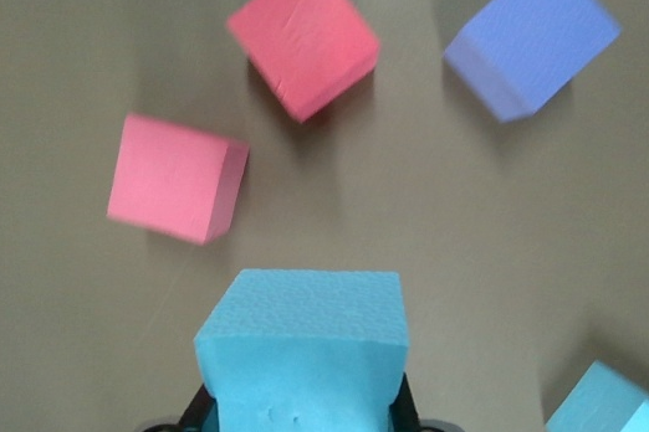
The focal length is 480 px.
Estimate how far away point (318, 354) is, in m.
0.14
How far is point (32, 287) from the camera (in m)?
0.35
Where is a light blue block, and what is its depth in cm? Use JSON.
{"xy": [545, 26], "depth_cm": 25.2}
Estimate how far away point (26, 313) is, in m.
0.35
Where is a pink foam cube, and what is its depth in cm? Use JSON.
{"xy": [310, 42], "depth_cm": 25.8}
